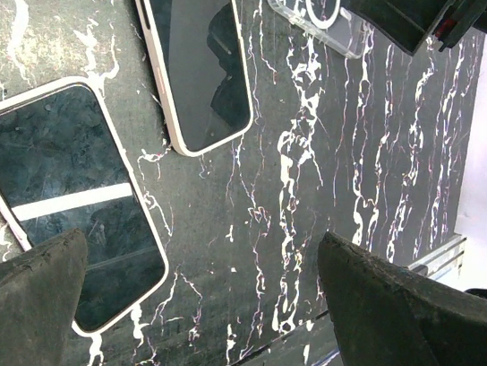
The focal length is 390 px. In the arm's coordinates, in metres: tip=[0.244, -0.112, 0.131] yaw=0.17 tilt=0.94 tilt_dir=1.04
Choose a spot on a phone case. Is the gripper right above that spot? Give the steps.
Phone case: at (319, 1)
Where the gripper would land: (84, 190)
Gap right in the image ≈ 0.233 m
Gap up in the image ≈ 0.141 m
Image right, in the arm's axes = (cos(yaw), sin(yaw)) = (cos(0.17), sin(0.17)) = (0.986, 0.169)
Image up, in the arm's axes = (-sin(yaw), cos(yaw)) = (-0.169, 0.986)
Move = gap right · image right + gap up · image up = 0.233 · (0.986, 0.169) + 0.141 · (-0.169, 0.986) = (0.206, 0.178) m
Goal = tip + move = (0.244, -0.112) + (0.206, 0.178) = (0.450, 0.066) m
Length of the move = √(0.206² + 0.178²) = 0.272 m
Lined up (within 0.02 m)? 0.272 ≥ 0.02, so no
